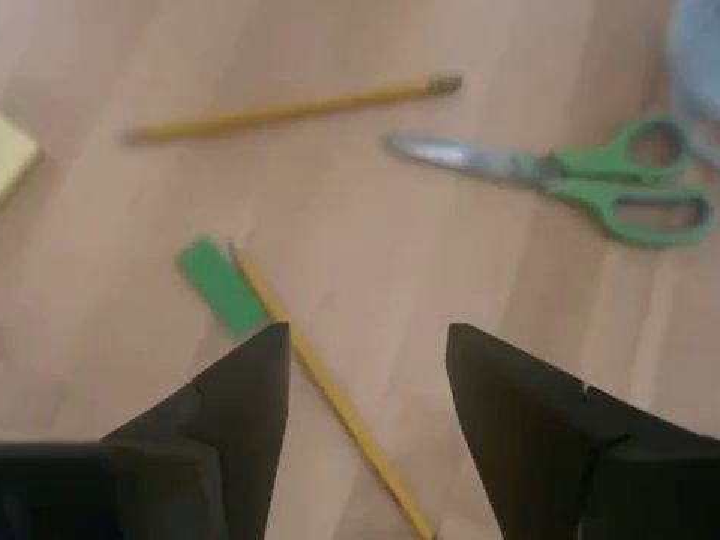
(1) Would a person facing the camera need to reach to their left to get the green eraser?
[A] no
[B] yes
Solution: A
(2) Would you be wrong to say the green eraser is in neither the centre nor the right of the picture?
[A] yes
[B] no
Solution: B
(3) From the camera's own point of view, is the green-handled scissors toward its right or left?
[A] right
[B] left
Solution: A
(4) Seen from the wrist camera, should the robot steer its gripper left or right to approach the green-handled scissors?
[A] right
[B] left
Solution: A
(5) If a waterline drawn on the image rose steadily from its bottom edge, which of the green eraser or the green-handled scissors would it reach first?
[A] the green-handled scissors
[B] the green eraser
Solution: B
